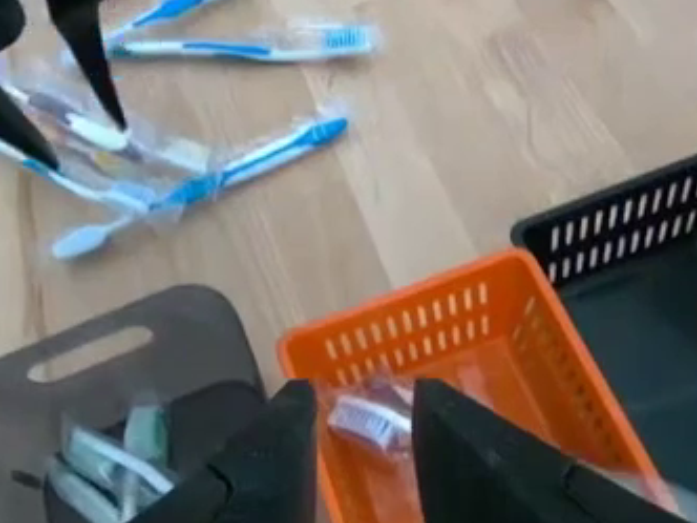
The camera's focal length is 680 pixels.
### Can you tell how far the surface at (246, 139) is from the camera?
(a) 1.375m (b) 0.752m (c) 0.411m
(c) 0.411m

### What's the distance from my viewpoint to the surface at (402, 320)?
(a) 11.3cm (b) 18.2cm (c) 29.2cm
(c) 29.2cm

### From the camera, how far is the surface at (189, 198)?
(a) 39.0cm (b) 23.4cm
(a) 39.0cm

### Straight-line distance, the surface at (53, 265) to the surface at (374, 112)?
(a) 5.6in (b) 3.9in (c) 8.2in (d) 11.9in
(c) 8.2in

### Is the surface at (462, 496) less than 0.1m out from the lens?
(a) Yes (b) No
(a) Yes

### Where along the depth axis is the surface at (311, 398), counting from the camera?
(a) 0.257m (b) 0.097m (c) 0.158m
(b) 0.097m

